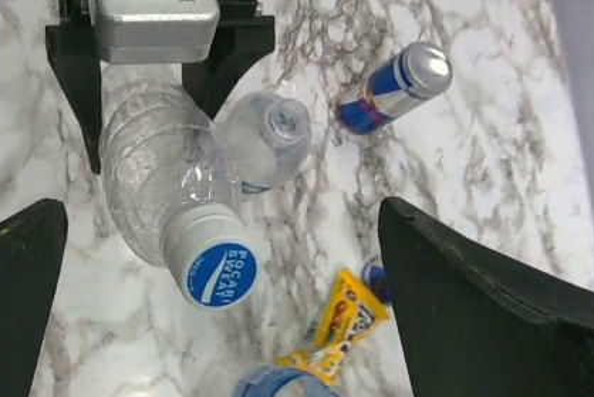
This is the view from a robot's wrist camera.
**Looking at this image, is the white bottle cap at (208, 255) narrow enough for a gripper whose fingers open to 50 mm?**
yep

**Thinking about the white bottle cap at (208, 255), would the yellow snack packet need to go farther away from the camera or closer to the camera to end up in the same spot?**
closer

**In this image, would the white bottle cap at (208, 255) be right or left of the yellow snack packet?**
left

